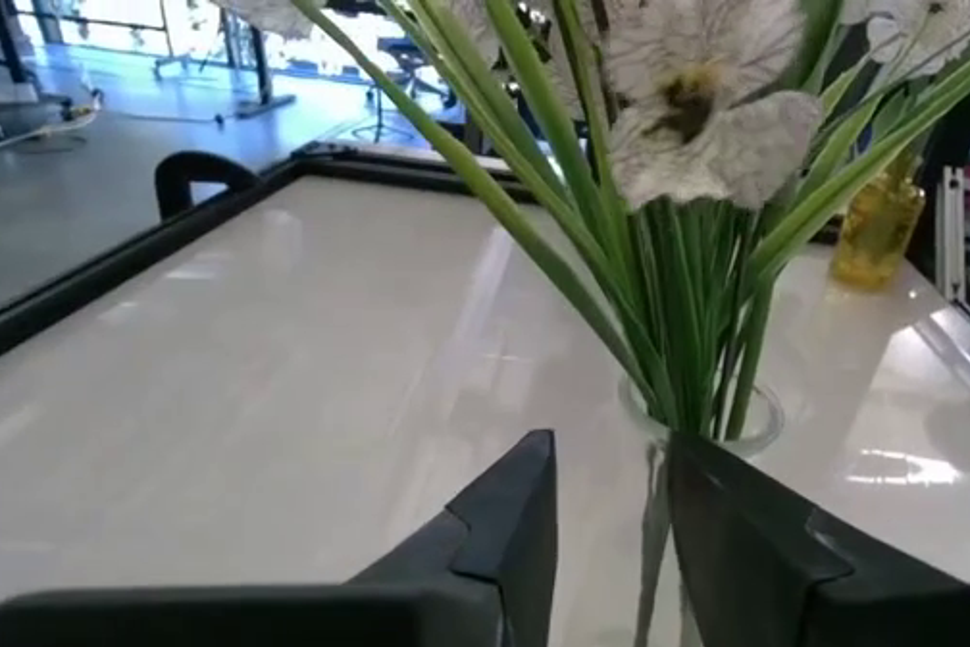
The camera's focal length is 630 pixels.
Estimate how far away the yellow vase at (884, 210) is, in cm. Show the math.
Physical size ≈ 12.5 cm
Opposite edges: (855, 285), (902, 167)
Size in pixels = √((902 - 855)² + (285 - 167)²) = 127 px
Distance = focal length × physical size / size in pixels = 630 × 12.5 / 127 = 62.0 cm
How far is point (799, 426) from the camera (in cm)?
45.8
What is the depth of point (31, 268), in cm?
210.8
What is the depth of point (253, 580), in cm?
29.4
